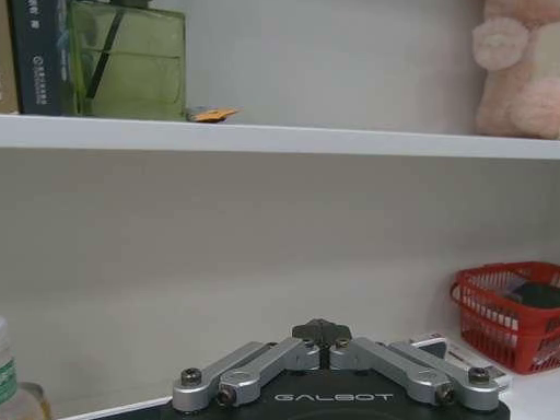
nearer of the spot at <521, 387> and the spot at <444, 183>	The spot at <521, 387>.
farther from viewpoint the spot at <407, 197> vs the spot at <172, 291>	The spot at <407, 197>.
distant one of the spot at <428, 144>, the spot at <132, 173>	The spot at <132, 173>.
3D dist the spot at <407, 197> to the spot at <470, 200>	5.4 inches.
